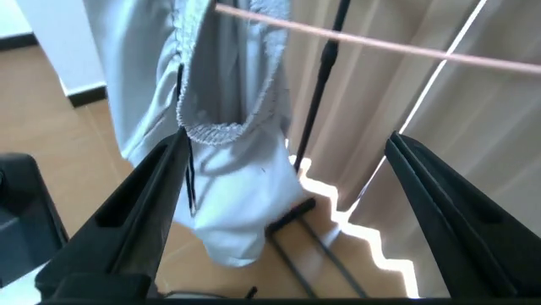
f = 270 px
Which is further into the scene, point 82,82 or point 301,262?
point 82,82
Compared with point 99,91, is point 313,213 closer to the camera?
yes
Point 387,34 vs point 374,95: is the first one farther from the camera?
no
